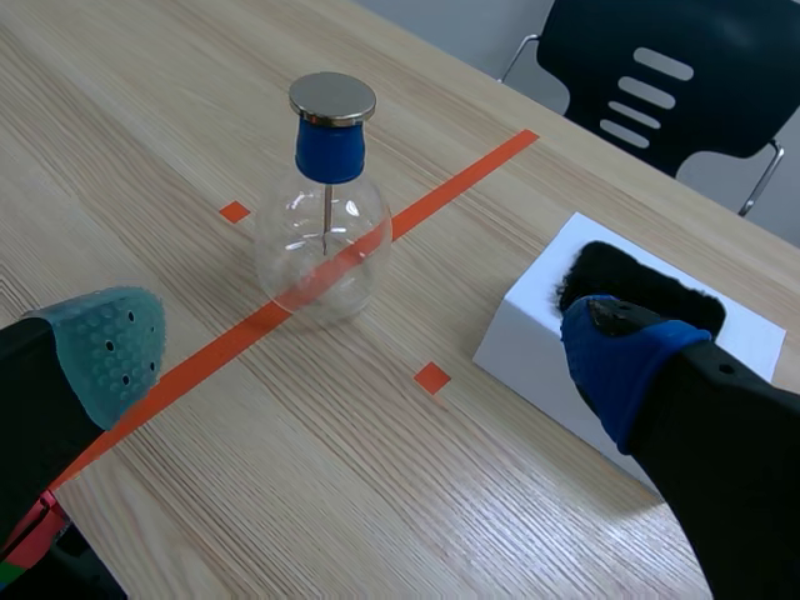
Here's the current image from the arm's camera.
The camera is 0.301 meters above the table.
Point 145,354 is 0.203 meters above the table.
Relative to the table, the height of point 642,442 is 0.221 meters.
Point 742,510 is 0.237 meters above the table.
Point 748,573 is 0.233 meters above the table.
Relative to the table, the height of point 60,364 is 0.219 meters.
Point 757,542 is 0.237 meters above the table.
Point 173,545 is 0.000 meters above the table.
